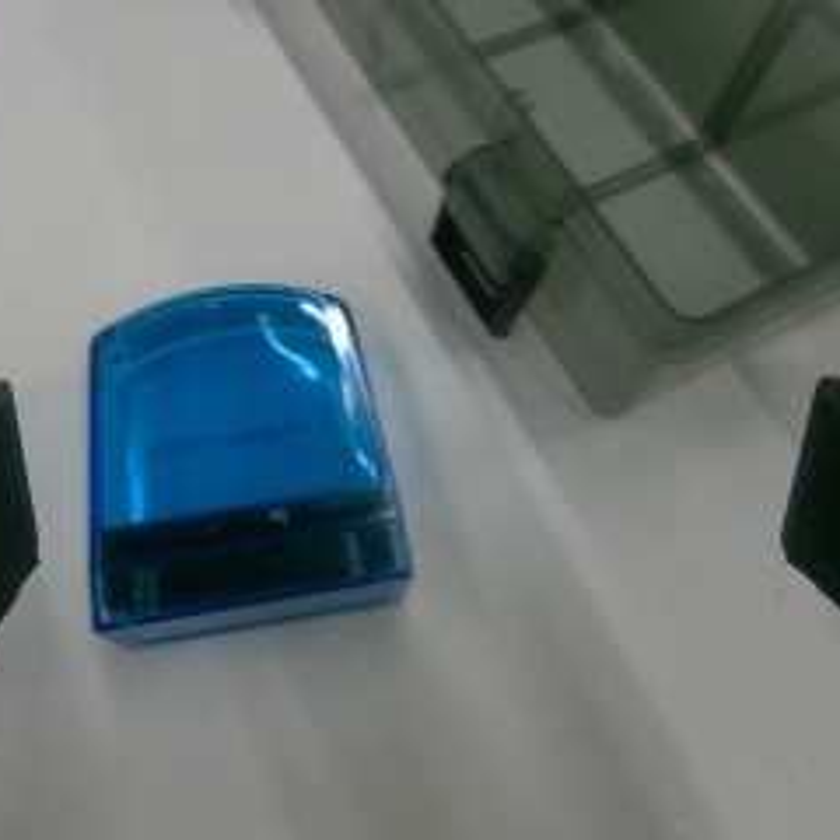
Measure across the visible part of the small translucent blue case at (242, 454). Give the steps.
Real size ≈ 4.8 cm
Edge pixels: (89, 482), (379, 431)
Size in the image = √((379 - 89)² + (482 - 431)²) = 294 px
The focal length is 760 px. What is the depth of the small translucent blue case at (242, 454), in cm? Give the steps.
Depth = focal length × real size / size in the image = 760 × 4.8 / 294 = 12.4 cm
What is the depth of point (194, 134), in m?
0.175
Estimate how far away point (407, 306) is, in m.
0.159
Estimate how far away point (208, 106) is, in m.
0.178
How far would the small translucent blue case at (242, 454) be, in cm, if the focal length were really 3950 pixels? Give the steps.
Depth = focal length × real size / size in the image = 3950 × 4.8 / 294 = 64.5 cm
